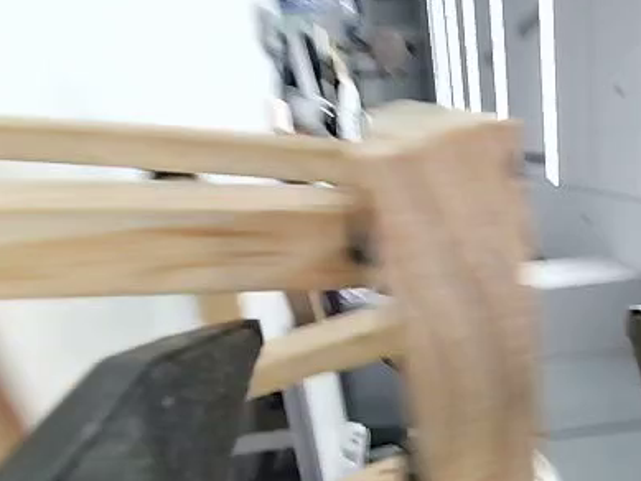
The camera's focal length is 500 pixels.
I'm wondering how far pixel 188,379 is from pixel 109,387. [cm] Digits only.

1.3

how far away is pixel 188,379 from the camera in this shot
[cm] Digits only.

7.6

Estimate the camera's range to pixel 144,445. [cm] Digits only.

6.6

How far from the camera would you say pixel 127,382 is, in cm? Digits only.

6.6

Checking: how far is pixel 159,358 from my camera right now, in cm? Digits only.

7.0

